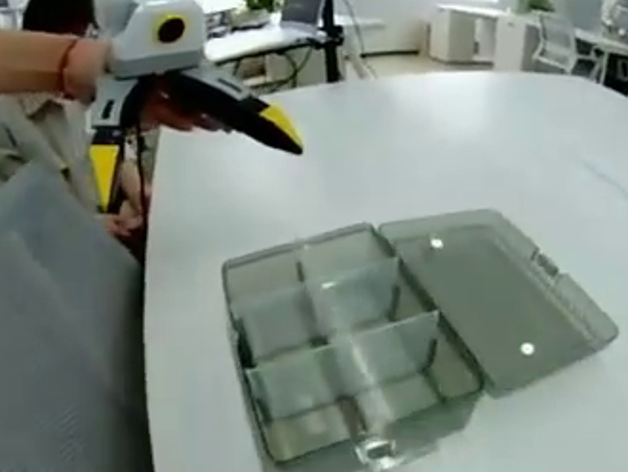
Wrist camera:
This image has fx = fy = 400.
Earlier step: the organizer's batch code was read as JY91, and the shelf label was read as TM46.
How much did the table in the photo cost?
Can't tell from a photo.
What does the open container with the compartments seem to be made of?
It seems to be made of clear, tinted plastic.
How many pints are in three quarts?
Six pints.
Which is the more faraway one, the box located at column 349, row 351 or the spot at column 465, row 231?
The spot at column 465, row 231
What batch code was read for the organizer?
The batch code was read as JY91.
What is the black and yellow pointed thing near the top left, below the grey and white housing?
It looks like a finger of a gripper that someone is holding.
